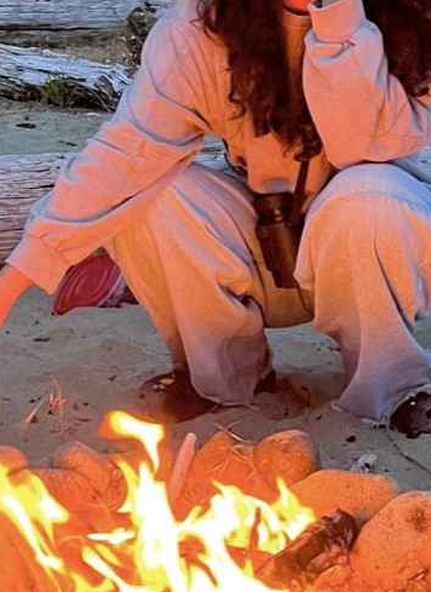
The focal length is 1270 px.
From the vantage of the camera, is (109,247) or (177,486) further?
(109,247)

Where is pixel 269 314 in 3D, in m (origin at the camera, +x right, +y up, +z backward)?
(0.13, -0.04, -3.06)

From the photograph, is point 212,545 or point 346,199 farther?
point 346,199

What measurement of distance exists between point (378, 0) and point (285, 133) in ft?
1.13

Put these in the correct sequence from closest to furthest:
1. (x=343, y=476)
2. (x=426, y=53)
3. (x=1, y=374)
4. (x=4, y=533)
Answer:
1. (x=4, y=533)
2. (x=343, y=476)
3. (x=426, y=53)
4. (x=1, y=374)

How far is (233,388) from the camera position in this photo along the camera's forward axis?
304cm

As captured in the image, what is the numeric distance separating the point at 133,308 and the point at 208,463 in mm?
1364

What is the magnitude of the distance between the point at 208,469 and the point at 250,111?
2.67 feet

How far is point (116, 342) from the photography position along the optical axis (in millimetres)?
3476

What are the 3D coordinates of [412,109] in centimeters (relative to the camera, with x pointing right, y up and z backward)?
(41, 39, -265)

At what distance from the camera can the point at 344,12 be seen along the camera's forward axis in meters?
2.46

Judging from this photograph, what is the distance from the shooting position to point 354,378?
9.56 feet

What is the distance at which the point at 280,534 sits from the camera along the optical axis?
2137 millimetres

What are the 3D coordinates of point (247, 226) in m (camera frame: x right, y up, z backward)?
(0.07, 0.16, -2.92)

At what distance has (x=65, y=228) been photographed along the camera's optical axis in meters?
2.56

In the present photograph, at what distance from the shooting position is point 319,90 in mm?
2539

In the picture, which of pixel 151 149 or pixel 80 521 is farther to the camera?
pixel 151 149

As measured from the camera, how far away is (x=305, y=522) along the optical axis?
2158 millimetres

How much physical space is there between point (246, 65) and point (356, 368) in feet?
2.42

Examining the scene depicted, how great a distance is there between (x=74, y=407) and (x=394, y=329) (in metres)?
0.83

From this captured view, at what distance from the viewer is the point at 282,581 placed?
2.09m

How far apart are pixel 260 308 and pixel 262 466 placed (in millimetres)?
742

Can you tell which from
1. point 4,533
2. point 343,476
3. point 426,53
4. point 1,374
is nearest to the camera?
point 4,533
